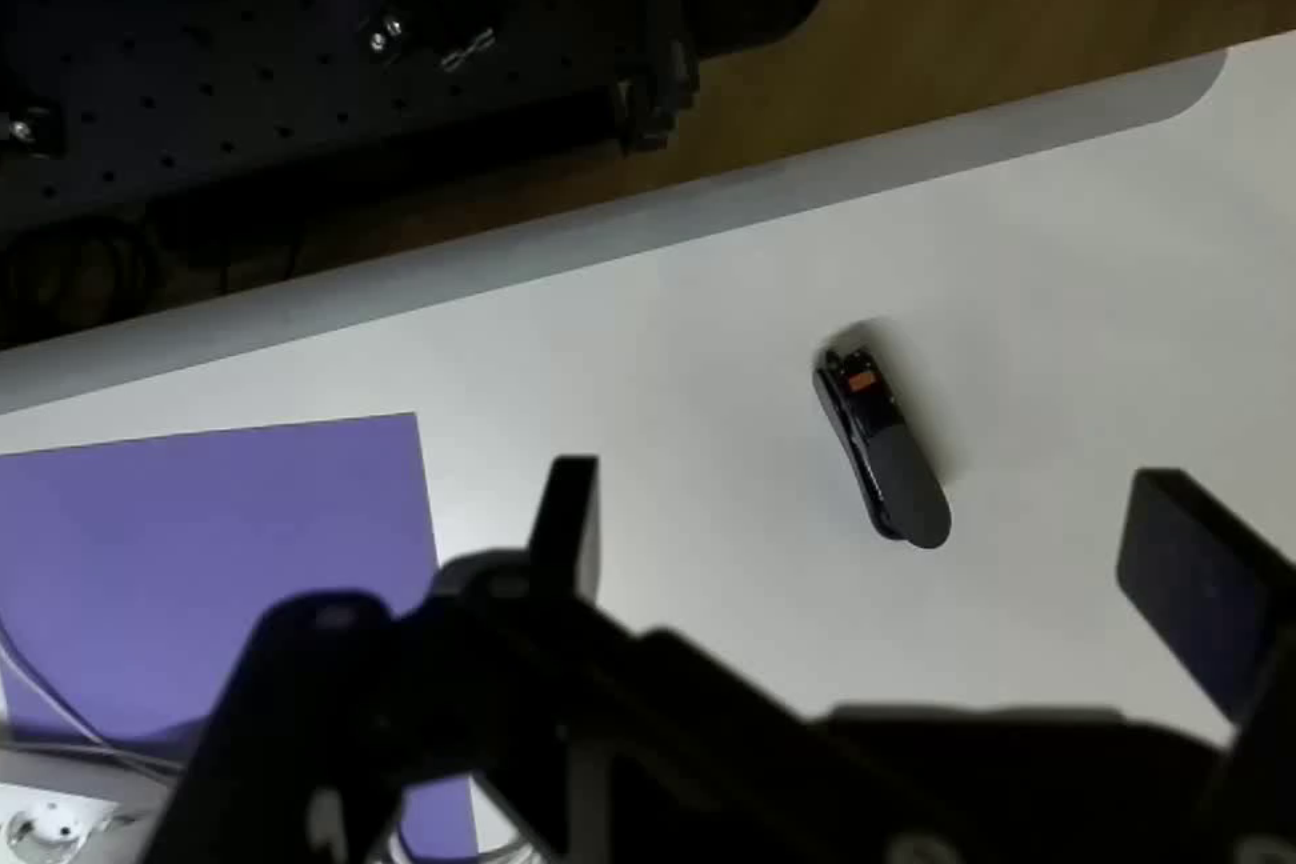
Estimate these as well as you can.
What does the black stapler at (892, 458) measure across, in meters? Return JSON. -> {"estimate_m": 0.042}
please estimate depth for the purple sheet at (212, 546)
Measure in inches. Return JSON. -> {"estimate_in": 23.1}
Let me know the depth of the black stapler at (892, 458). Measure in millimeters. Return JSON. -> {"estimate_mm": 587}
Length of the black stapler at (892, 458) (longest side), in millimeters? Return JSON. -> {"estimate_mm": 143}
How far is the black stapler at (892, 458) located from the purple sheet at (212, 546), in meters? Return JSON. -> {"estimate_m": 0.412}
